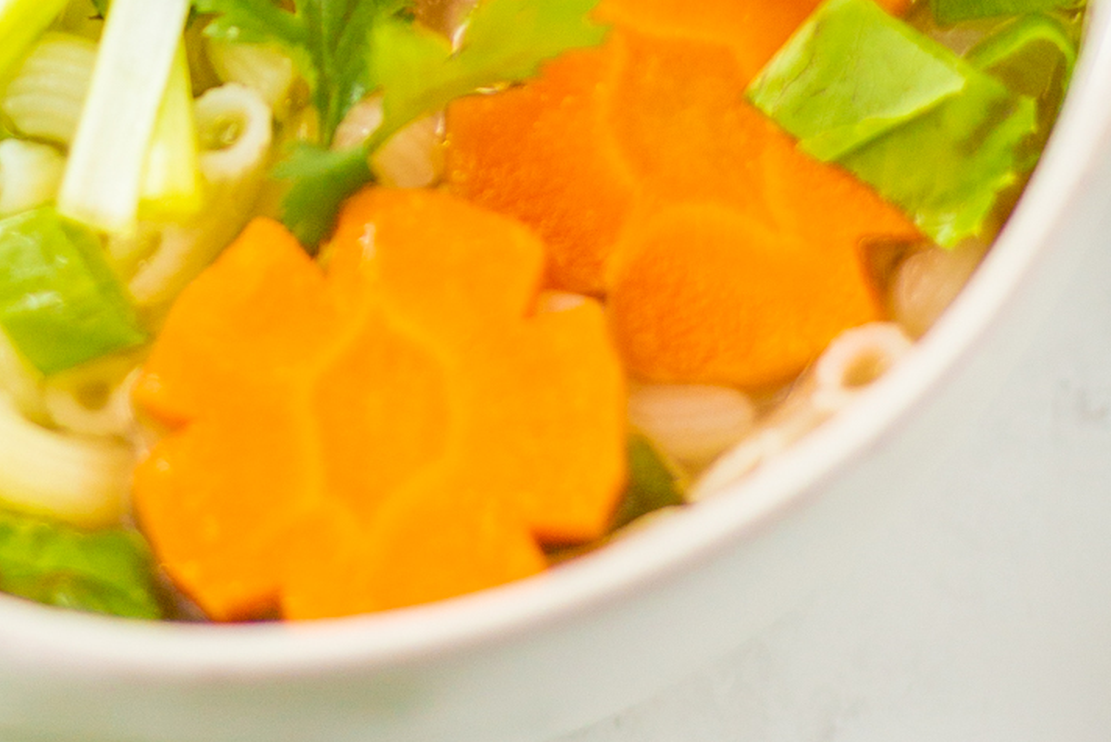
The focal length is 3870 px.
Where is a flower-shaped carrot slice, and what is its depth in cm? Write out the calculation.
Position in the image: (375, 413)
Endpoints: (138, 481), (612, 344)
Size in pixels = sqrt((612 - 138)^2 + (481 - 344)^2) = 493 px
Real size: about 4.1 cm
Distance from the camera = focal length * real size / size in pixels = 3870 * 4.1 / 493 = 32.2 cm
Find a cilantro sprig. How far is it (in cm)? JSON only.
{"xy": [353, 13], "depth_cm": 33.4}
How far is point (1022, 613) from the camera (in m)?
0.37
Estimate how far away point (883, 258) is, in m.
0.34
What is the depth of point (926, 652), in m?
0.37
